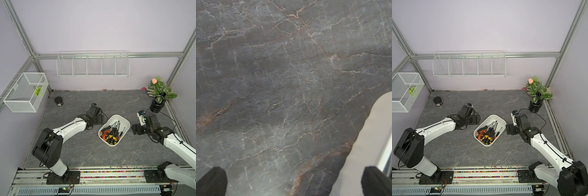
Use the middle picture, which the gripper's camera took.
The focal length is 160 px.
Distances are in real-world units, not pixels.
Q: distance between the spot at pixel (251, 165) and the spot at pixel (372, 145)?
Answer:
Roughly 11.9 cm
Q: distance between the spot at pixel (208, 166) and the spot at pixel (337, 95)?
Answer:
Roughly 15.6 cm
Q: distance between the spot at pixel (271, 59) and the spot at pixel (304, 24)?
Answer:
Roughly 6.0 cm
